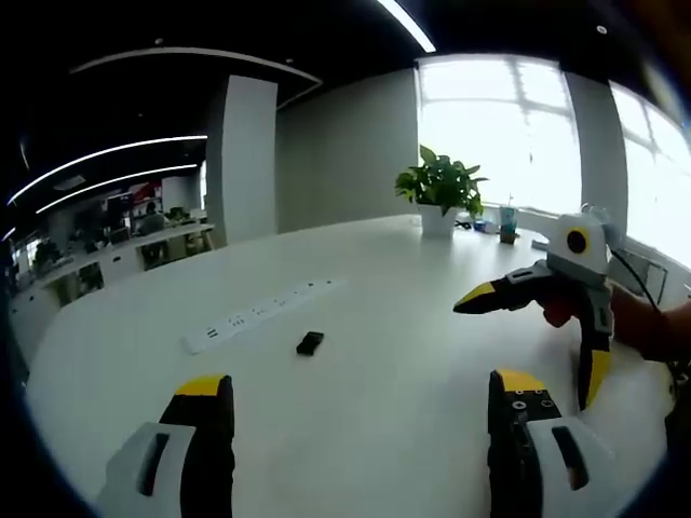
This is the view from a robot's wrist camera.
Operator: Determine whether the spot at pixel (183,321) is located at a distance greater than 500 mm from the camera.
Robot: no
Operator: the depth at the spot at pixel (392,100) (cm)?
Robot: about 206.0 cm
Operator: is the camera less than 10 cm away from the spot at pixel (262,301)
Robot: no
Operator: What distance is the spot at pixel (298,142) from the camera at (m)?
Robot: about 2.972 m
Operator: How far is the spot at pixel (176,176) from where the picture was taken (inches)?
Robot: about 161.4 in
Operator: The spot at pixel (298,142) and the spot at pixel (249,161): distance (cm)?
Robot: about 107.8 cm
